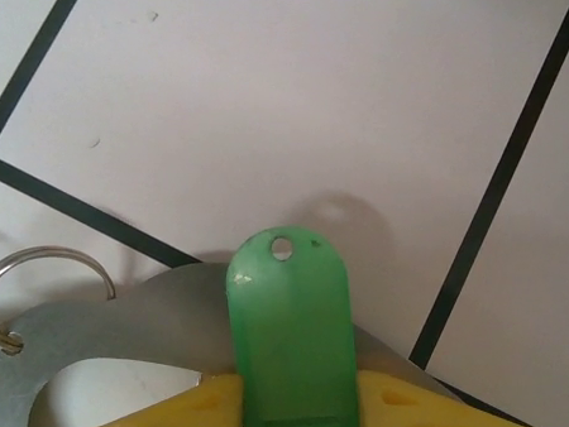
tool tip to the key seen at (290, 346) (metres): 0.014
